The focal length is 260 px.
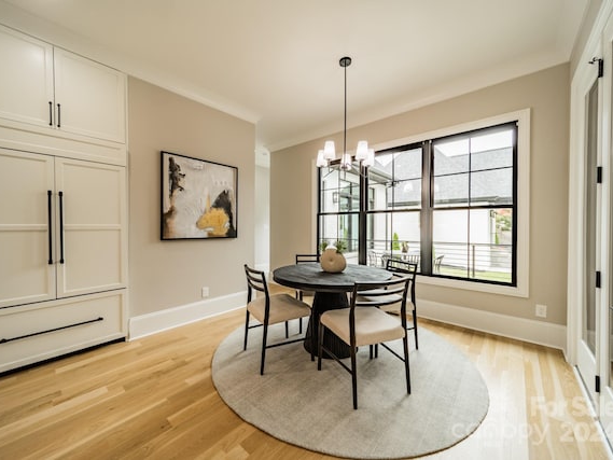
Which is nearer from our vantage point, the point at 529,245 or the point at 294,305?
the point at 294,305

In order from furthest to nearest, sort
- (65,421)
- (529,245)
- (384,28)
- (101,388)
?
(529,245), (384,28), (101,388), (65,421)

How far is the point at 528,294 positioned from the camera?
2695 mm

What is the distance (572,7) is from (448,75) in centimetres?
104

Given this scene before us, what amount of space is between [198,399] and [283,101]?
136 inches

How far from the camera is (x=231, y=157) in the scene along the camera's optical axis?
11.7 ft

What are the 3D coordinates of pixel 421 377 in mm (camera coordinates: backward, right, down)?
(-2021, 891, 1147)

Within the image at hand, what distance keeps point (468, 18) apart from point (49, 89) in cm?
358

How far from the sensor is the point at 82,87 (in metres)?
2.29

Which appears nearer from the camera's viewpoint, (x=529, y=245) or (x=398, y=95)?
(x=529, y=245)

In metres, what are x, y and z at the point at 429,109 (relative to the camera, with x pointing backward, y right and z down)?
(-3.35, 1.57, -1.55)

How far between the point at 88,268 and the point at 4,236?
61 centimetres

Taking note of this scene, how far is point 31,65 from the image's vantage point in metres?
2.03

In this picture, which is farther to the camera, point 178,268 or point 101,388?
point 178,268

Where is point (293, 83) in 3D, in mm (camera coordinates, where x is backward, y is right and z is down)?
(-3056, -163, -1759)

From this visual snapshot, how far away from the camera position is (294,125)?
430cm

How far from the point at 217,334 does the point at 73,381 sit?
3.90 feet

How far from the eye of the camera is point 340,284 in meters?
1.90

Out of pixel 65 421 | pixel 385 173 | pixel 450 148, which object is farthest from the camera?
pixel 385 173

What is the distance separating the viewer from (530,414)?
1641 mm

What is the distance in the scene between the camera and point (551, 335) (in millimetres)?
2572

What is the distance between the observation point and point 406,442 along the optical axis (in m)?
1.40

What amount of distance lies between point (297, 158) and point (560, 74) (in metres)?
3.47
